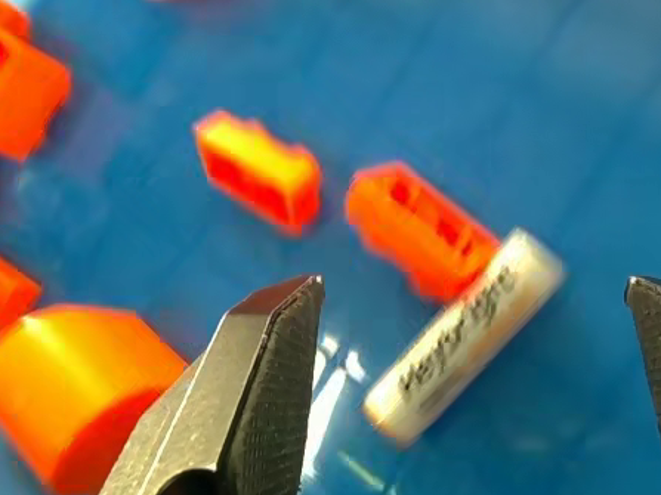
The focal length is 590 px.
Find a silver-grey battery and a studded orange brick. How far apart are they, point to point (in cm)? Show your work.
Silver-grey battery: at (463, 333), depth ≈ 13.3 cm
Studded orange brick: at (419, 229), depth ≈ 13.8 cm
Difference in the image plane ≈ 2.6 cm
Depth difference = 13.8 - 13.3 = 0.5 cm
Total distance = √(difference in the image plane² + depth difference²) = √(2.6² + 0.5²) = 2.6 cm
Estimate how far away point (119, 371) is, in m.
0.14
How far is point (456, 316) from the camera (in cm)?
13.5
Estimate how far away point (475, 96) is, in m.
0.16
